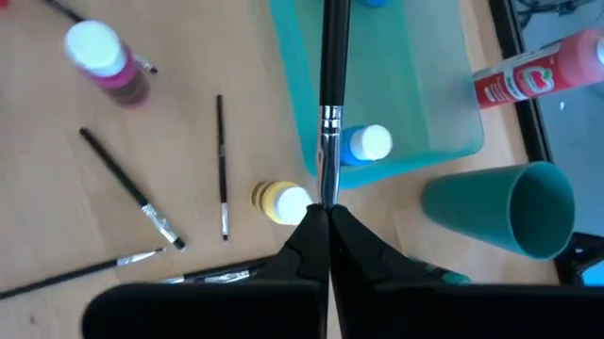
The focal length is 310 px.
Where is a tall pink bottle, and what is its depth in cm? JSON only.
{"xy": [97, 52], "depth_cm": 18.0}
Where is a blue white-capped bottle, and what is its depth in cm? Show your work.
Pixel: (365, 139)
Edge pixels: (366, 126), (366, 164)
Size in the image = 164 − 126 = 38 px
Actual size ≈ 3.1 cm
Depth = focal length × actual size ÷ size in the image = 310 × 3.1 ÷ 38 = 25.3 cm
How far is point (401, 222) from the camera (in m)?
0.363
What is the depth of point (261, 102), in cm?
31.3
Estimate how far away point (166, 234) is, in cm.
27.6
